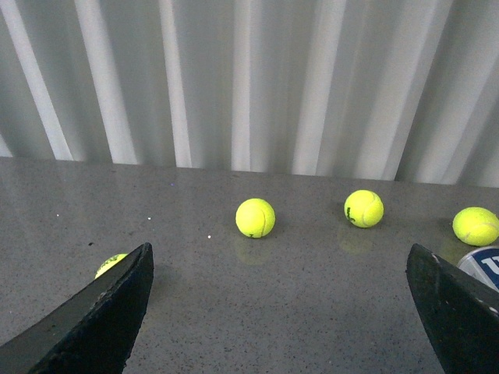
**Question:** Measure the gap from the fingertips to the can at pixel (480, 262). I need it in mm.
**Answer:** 328 millimetres, roughly.

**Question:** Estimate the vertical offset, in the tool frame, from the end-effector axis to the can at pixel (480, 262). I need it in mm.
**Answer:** Go 158 millimetres down.

